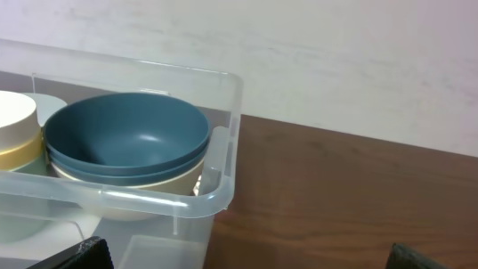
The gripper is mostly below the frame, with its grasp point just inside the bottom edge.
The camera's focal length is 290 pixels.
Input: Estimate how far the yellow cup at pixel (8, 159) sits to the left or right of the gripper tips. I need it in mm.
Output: 182 to the left
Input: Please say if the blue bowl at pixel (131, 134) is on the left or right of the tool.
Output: left
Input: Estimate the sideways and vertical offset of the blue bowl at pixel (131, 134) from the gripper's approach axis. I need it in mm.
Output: 147 to the left / 54 down
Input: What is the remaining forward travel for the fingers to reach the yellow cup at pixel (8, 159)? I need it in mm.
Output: 127
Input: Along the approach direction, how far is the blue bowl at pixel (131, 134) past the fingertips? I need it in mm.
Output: 278
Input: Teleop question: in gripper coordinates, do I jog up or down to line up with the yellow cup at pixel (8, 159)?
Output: down
